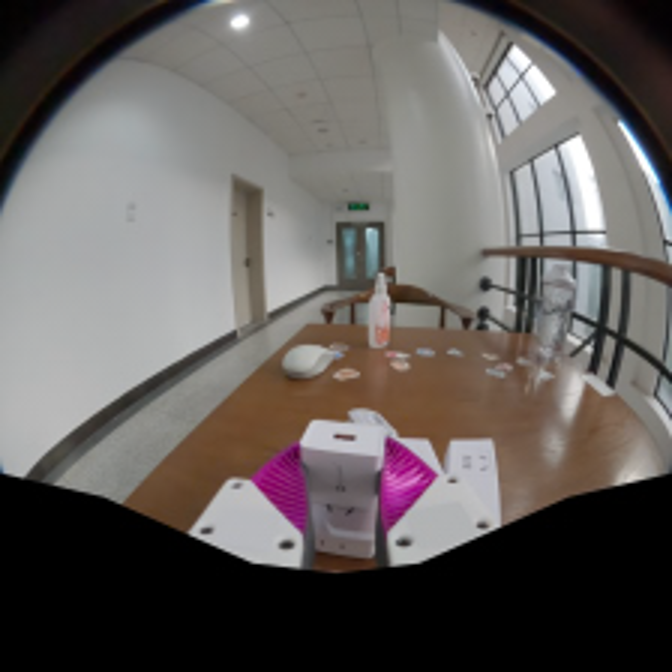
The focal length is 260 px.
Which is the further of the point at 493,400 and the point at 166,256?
the point at 166,256

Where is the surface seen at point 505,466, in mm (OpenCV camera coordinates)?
(168, 131, 194)

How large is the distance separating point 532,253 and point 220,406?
113.6 cm

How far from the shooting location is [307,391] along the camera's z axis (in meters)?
0.372

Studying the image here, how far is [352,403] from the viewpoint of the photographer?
1.111 ft

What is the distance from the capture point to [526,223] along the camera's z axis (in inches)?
180.90

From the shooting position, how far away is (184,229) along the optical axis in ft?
6.787

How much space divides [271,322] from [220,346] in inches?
49.74

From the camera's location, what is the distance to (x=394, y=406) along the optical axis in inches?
12.88

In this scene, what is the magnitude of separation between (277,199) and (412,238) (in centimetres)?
341.5

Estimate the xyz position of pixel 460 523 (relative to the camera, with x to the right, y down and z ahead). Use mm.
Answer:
(41, 62, 62)

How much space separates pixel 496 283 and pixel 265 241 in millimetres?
3375

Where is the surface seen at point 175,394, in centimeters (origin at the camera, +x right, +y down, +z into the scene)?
(-127.4, 46.9, 175.6)

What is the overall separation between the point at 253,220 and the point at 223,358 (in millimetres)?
2193

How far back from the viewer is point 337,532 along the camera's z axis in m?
0.123

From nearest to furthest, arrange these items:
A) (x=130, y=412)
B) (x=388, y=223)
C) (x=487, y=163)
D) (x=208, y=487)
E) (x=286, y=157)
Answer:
(x=208, y=487) < (x=487, y=163) < (x=130, y=412) < (x=286, y=157) < (x=388, y=223)

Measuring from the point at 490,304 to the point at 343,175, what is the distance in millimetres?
4503

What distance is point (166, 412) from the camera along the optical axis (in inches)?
58.60

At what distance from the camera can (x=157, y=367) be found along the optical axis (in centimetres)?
184.2

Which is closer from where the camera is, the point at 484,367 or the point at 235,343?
the point at 484,367

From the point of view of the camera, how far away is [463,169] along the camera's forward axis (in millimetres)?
1290

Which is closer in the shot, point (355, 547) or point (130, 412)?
point (355, 547)

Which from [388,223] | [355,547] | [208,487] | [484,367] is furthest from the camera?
[388,223]
